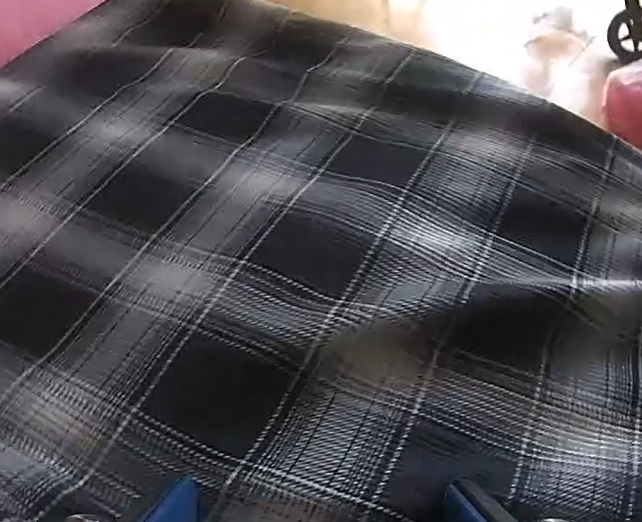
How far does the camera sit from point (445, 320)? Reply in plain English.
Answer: 19.0 cm, roughly.
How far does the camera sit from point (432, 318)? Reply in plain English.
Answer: 19.0 cm, roughly.
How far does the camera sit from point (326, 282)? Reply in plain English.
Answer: 19.6 cm, roughly.
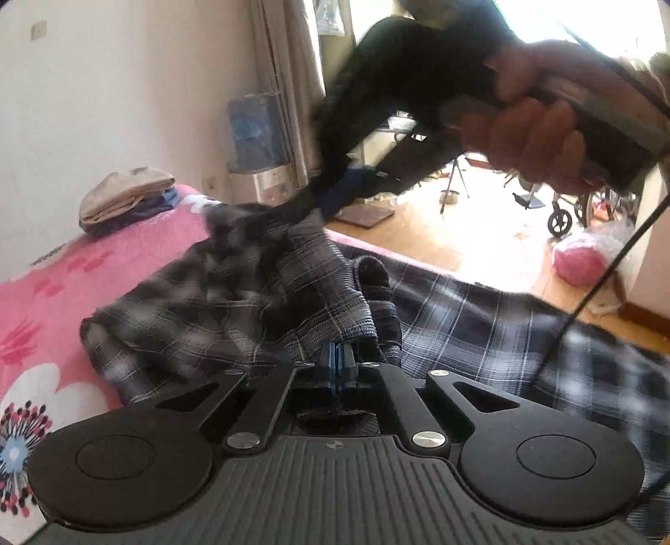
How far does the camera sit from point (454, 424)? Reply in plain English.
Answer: 7.0 cm, roughly.
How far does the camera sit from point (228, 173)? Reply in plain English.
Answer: 154.9 cm, roughly.
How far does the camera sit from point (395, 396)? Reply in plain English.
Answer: 8.0 cm, roughly.
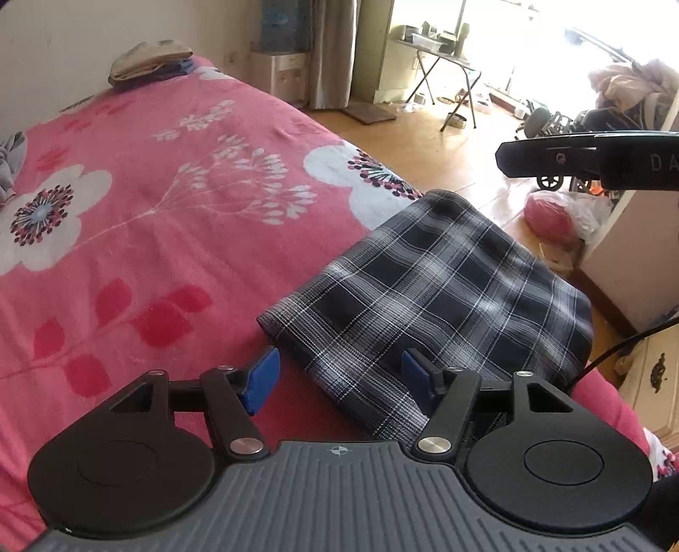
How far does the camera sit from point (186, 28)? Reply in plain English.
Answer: 104.3 cm, roughly.
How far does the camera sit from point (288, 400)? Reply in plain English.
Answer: 20.3 cm, roughly.
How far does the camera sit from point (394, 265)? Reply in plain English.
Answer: 25.9 cm, roughly.
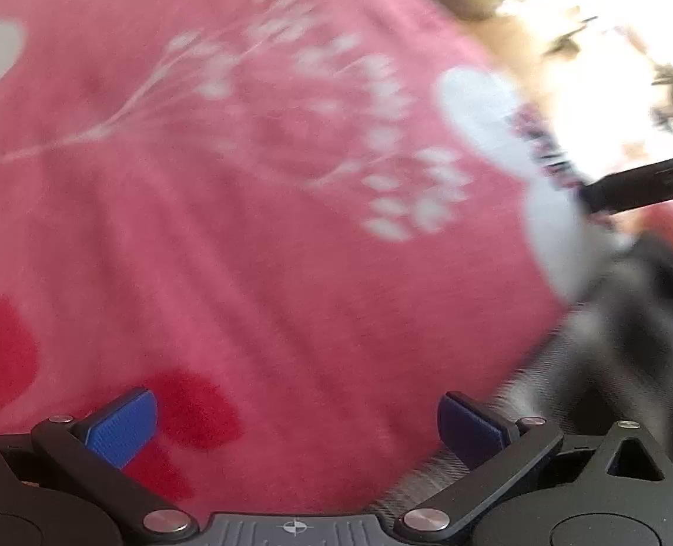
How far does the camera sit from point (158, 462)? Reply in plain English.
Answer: 13.9 cm, roughly.
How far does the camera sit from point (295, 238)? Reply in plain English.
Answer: 19.2 cm, roughly.
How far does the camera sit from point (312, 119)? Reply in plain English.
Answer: 22.4 cm, roughly.
